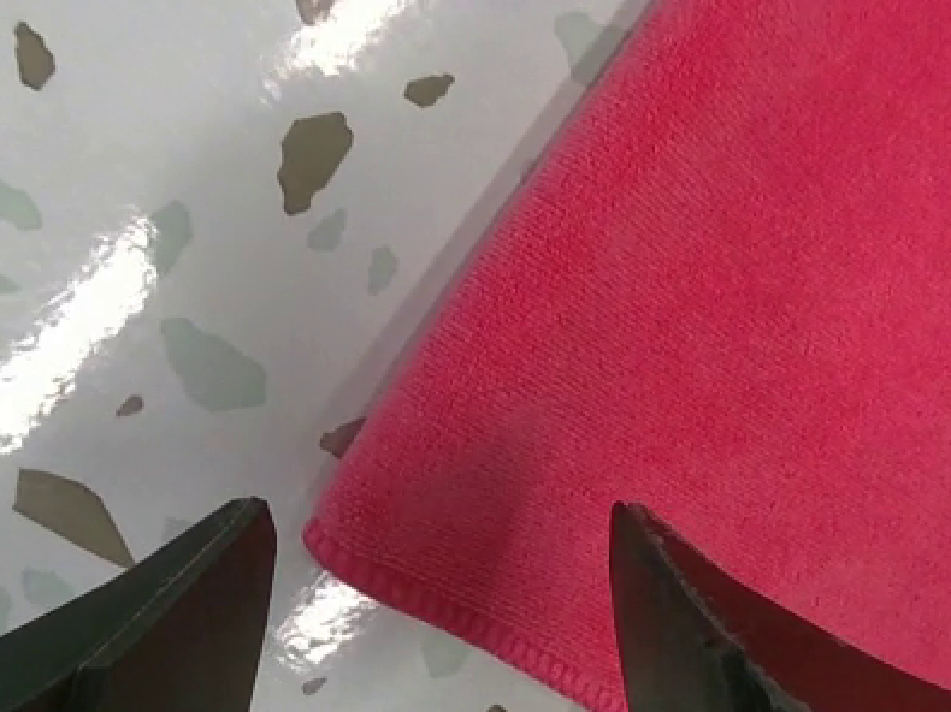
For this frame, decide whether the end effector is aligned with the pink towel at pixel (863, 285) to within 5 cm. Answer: No
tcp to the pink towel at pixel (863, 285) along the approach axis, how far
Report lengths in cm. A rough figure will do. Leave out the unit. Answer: 5
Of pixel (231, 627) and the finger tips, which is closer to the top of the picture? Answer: The finger tips
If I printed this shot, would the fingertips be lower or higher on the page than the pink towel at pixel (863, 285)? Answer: Lower
